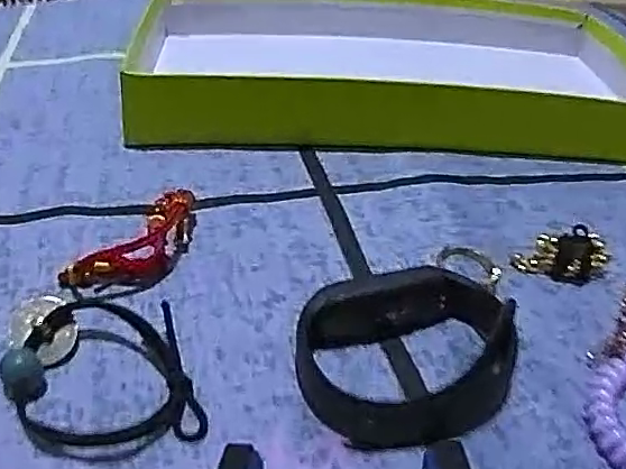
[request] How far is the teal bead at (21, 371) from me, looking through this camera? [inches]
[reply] 6.9 in
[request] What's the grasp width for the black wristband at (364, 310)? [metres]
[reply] 0.061 m
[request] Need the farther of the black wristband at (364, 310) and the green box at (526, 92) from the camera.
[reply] the green box
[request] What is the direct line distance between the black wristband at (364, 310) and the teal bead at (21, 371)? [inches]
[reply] 3.9 in
